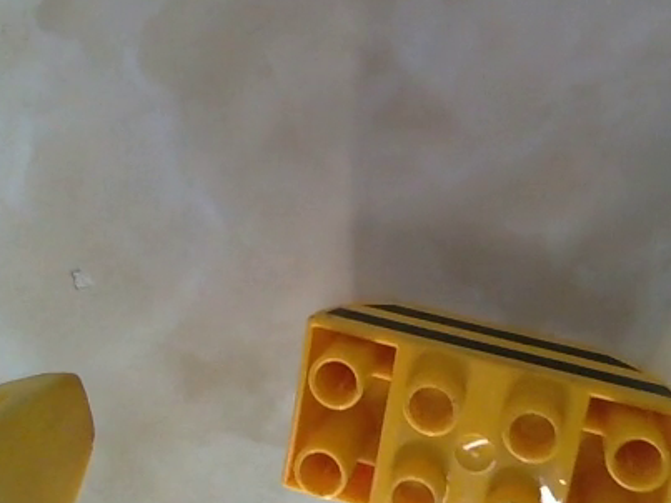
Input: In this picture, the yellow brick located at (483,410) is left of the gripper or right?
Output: Easy: right.
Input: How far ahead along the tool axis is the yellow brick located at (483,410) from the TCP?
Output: The yellow brick located at (483,410) is 0.8 centimetres ahead.
